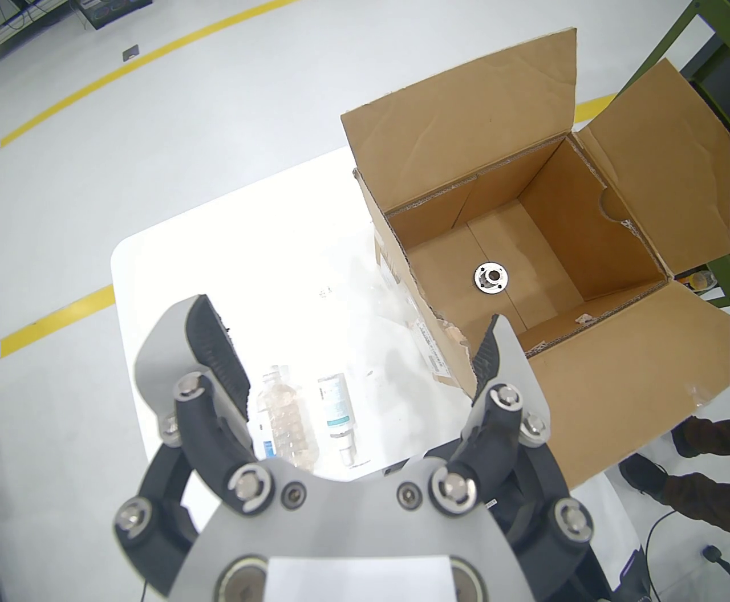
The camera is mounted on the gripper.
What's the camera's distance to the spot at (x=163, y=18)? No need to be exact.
Approximately 139 cm
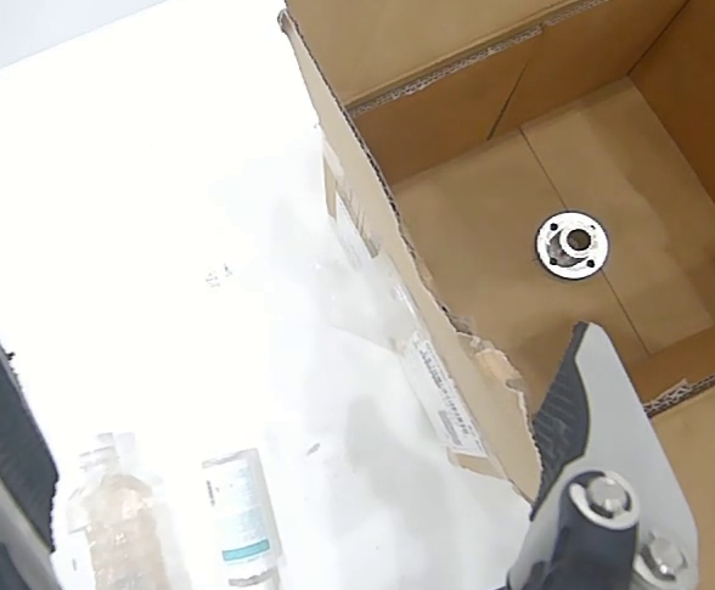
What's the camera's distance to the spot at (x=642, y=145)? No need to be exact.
Approximately 53 cm
